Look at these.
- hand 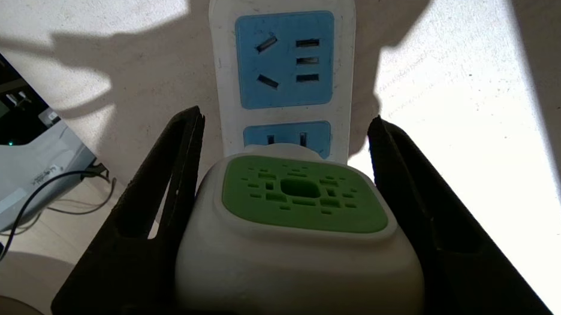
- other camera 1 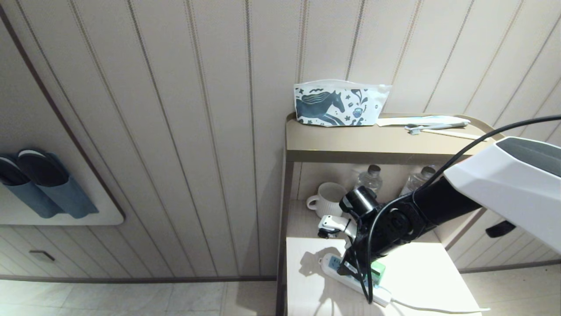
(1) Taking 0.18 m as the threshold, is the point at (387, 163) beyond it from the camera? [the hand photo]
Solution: no
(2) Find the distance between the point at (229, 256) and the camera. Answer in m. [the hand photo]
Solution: 0.071 m
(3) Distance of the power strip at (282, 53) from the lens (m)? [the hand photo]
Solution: 0.145 m
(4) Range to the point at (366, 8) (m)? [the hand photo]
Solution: 0.171 m
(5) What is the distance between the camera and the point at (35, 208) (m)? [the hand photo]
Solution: 0.856 m
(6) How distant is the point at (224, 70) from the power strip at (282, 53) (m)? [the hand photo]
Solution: 0.023 m
